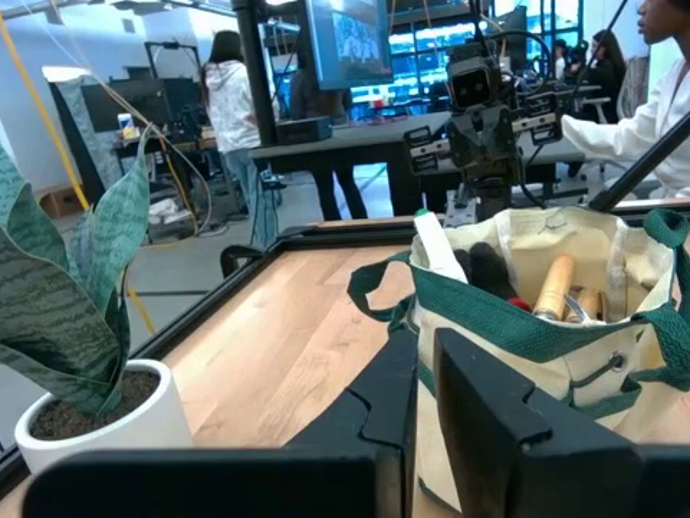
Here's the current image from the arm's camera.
Between the spot at pixel column 82, row 311 and the spot at pixel column 463, row 367, what's the distance? Give it in cm. A rough figure will do. -> 25 centimetres or so.
what depth is the spot at pixel column 281, row 255 at
Give it in cm. A rough figure will do. -> The camera is 81 centimetres from the spot at pixel column 281, row 255.
What's the camera depth reading for the spot at pixel column 82, row 311? Give it in cm. A rough figure will do. -> About 27 centimetres.
